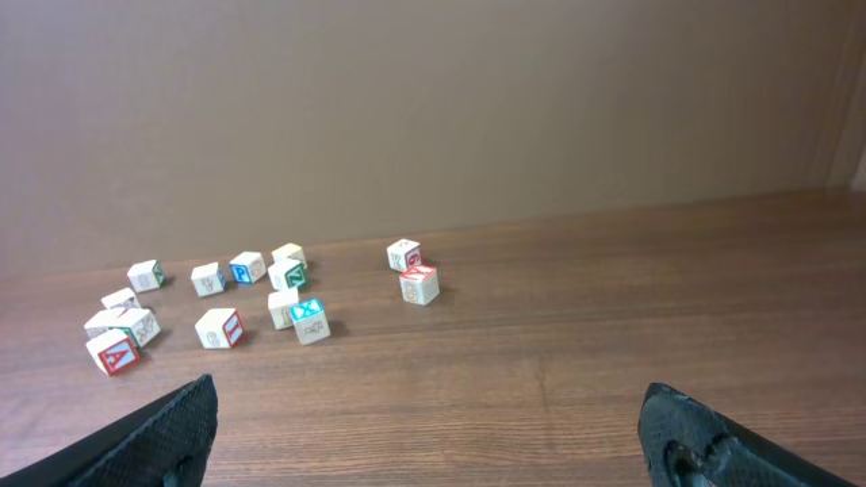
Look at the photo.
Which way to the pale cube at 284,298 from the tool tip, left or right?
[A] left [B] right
A
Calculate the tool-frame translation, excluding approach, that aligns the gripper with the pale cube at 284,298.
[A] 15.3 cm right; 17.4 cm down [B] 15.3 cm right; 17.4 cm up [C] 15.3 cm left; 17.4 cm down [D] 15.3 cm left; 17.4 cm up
C
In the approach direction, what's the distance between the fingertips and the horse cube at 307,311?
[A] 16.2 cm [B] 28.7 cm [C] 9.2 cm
B
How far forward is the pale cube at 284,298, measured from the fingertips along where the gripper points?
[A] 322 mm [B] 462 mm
A
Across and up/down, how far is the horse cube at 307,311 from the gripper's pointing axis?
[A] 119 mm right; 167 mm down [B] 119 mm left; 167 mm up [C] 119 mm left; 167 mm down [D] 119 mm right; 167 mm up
C
